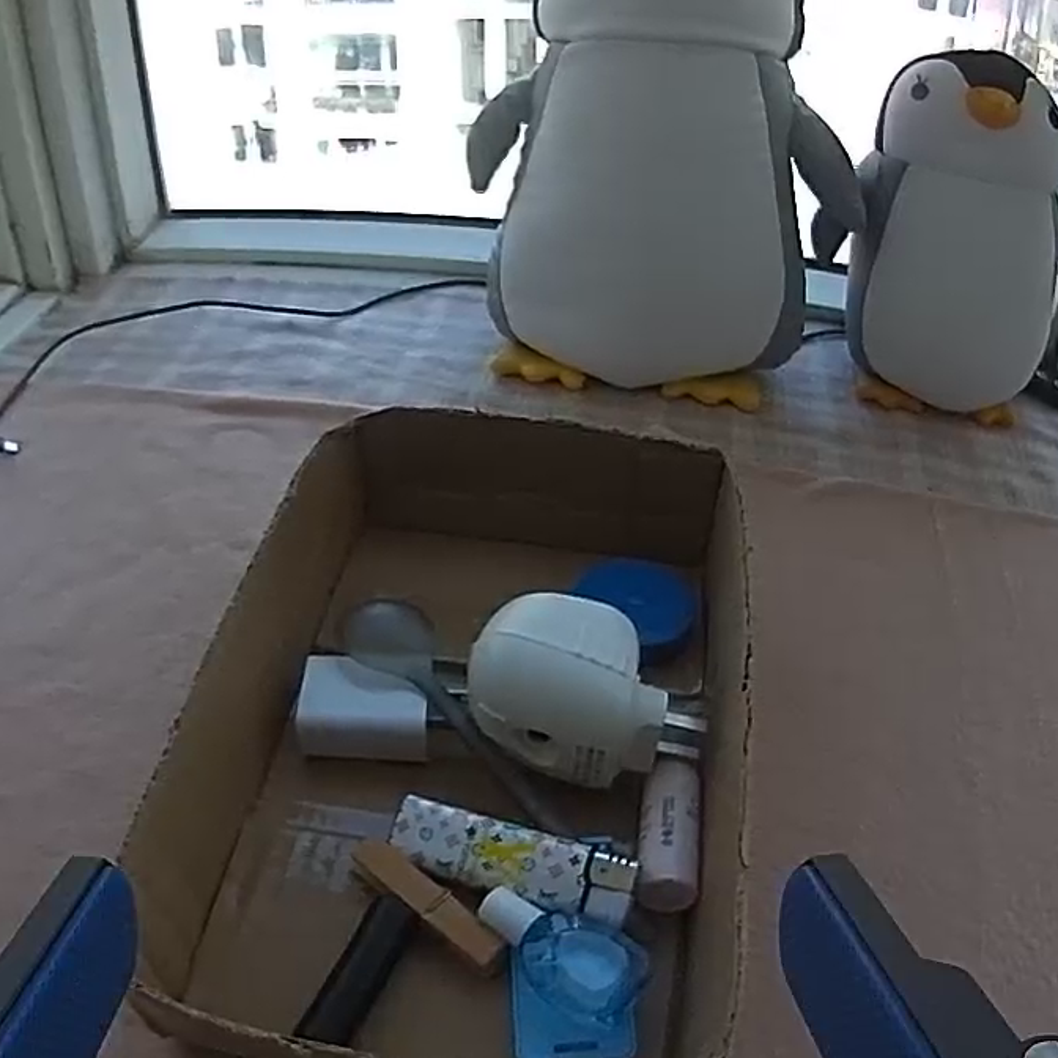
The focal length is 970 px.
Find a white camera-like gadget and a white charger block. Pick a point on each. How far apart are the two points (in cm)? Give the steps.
White camera-like gadget: at (565, 687), depth ~ 30.6 cm
White charger block: at (356, 710), depth ~ 33.6 cm
Offset in the image plane ~ 7.1 cm
Depth offset = 33.6 - 30.6 = 3.0 cm
Straight-line distance = sqrt(offset in the image plane**2 + depth offset**2) = sqrt(7.1**2 + 3.0**2) = 7.7 cm
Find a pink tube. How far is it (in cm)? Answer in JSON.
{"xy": [671, 828], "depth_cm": 29.8}
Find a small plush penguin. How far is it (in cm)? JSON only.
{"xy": [959, 238], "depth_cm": 44.1}
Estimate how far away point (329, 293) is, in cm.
61.8
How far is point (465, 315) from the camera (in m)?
0.59
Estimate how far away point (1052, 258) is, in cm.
44.0
